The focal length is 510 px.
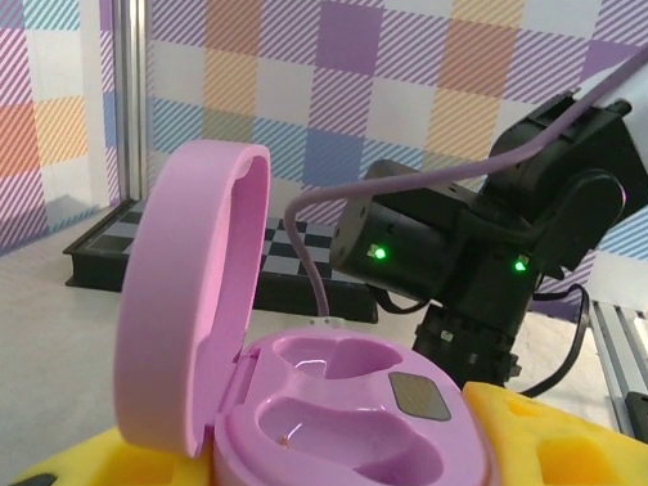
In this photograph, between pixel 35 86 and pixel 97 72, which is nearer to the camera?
pixel 35 86

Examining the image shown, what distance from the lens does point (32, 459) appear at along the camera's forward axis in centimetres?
37.2

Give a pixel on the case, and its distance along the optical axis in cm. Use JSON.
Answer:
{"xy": [332, 432], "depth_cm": 7.3}

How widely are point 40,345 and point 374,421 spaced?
0.500 meters

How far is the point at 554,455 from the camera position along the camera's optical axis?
0.068m

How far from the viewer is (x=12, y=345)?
18.96 inches

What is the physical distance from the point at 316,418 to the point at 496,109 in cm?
66.0

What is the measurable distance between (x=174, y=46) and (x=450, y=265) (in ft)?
2.163

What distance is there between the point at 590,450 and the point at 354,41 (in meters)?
0.690

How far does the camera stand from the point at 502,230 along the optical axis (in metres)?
0.265

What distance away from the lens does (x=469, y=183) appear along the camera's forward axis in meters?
0.699

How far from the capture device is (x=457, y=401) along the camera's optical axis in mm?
80

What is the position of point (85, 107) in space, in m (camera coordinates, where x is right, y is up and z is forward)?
(-0.349, 0.200, 0.750)

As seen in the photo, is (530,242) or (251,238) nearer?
(251,238)

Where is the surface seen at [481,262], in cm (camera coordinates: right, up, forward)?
(9.1, -1.1, 28.6)

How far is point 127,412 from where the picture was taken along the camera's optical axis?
60mm

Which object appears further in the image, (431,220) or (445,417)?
(431,220)

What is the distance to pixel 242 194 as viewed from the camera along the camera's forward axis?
0.094 metres
